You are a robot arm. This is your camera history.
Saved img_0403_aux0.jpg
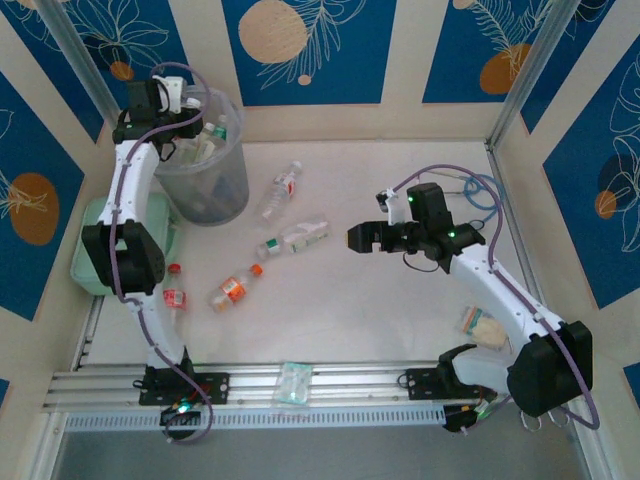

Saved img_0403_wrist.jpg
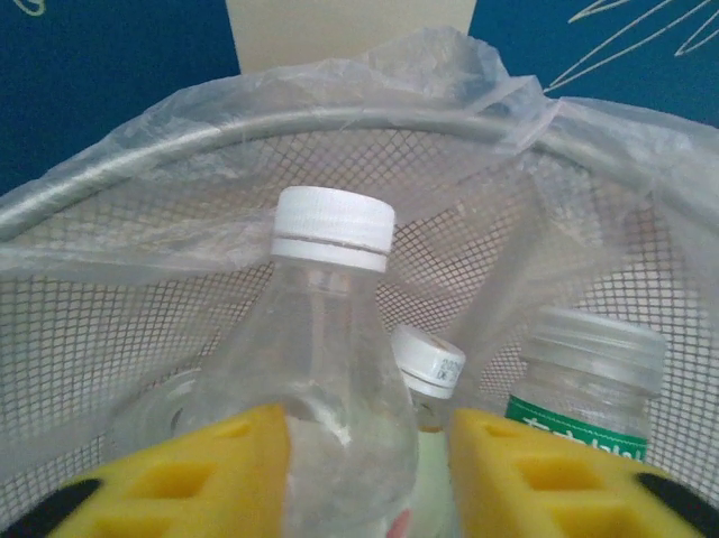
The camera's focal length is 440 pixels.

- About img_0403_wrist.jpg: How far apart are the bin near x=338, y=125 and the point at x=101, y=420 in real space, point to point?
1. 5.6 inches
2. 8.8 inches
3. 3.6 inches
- 1
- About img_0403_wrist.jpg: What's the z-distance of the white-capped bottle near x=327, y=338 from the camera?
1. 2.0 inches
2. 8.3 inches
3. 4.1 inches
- 3
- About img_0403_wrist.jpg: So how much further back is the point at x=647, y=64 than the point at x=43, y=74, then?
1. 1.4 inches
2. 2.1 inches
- 2
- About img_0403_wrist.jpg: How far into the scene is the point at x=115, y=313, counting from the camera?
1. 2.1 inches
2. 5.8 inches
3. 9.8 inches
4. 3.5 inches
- 2
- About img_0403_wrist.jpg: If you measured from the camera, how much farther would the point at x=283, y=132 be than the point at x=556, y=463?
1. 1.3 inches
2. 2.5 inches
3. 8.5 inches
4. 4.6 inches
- 2
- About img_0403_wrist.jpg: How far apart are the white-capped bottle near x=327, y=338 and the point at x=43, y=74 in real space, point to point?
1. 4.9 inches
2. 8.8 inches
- 2
